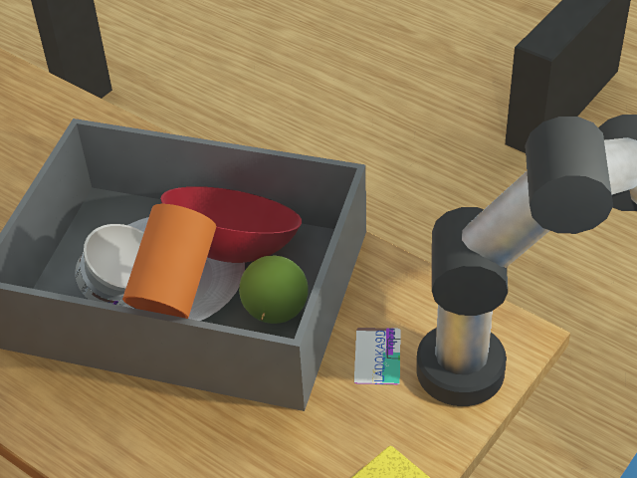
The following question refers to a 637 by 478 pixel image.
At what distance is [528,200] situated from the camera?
1175 millimetres

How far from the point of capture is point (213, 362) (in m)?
1.363

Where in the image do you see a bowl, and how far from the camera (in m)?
(112, 254), 1.468 m

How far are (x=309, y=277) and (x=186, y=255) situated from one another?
253mm

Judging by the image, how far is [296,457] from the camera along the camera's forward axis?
4.396ft

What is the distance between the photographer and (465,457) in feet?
4.368

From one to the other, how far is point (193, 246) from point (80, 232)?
33.2cm

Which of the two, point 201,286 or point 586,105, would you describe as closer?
point 201,286

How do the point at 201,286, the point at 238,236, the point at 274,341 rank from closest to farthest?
the point at 274,341 < the point at 238,236 < the point at 201,286

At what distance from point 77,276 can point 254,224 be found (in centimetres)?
24.1

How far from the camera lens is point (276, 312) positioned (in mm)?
1426

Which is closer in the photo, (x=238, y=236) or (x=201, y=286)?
(x=238, y=236)

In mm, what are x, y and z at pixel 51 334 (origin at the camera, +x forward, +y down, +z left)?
(1412, 113, 317)

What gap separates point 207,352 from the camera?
1351 millimetres

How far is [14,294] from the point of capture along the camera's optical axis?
54.07 inches

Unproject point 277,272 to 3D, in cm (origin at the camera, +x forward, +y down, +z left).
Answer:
(142.1, 4.0, 4.9)

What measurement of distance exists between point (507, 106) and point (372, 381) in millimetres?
1554

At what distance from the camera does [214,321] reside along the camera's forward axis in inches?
58.25
